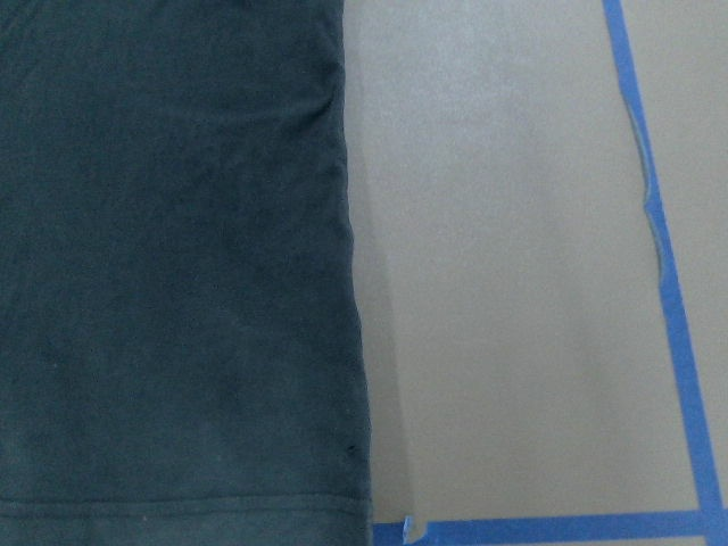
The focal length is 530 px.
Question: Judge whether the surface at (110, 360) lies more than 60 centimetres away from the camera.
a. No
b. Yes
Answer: a

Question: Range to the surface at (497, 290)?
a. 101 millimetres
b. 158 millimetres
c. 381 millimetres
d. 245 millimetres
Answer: d

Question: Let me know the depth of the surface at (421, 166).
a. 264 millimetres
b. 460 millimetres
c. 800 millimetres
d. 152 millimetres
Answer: a

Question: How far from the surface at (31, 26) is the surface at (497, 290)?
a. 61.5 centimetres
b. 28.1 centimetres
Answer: b

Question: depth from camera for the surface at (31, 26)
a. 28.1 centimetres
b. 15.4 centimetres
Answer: a

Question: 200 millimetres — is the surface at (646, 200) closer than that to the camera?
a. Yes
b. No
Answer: b

